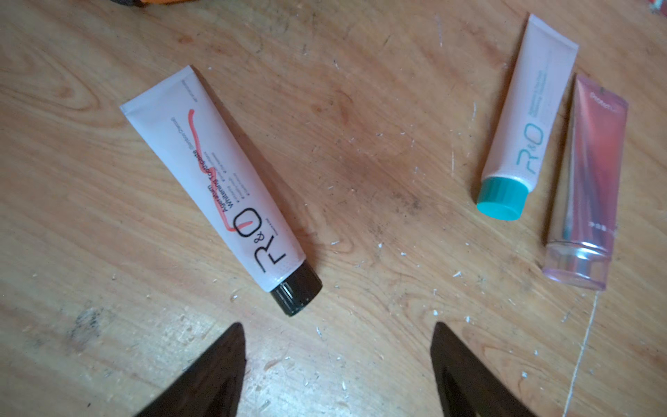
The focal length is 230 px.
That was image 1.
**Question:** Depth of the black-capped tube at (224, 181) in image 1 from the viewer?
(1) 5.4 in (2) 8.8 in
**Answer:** (1) 5.4 in

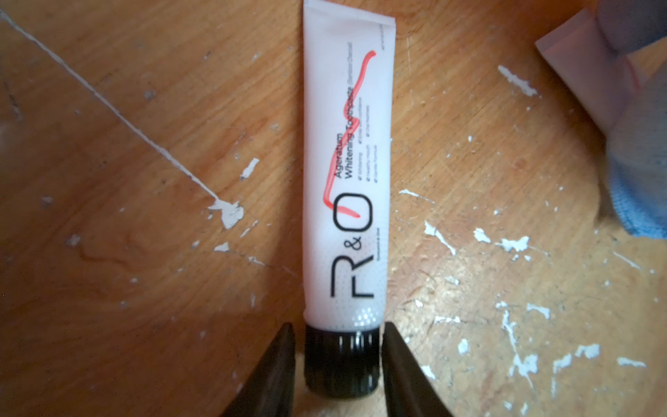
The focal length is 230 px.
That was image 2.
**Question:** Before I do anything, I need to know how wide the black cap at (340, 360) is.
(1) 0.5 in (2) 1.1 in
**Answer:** (2) 1.1 in

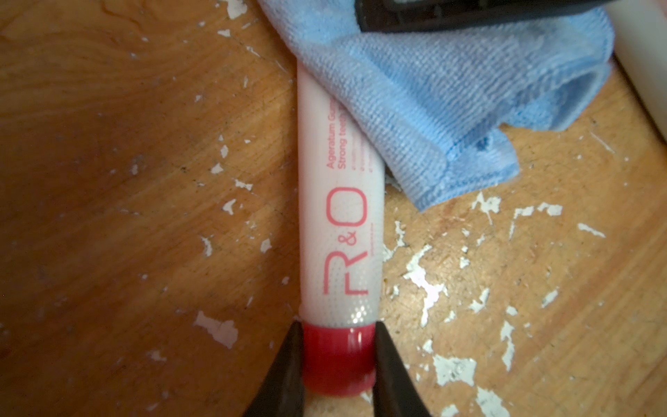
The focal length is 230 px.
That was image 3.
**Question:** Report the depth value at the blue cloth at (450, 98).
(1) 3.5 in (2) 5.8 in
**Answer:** (1) 3.5 in

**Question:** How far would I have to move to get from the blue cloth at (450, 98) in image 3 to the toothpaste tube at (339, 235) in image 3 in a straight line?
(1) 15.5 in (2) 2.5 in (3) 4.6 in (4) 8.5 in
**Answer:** (2) 2.5 in

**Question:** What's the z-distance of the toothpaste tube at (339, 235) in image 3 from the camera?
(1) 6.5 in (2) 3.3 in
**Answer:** (2) 3.3 in

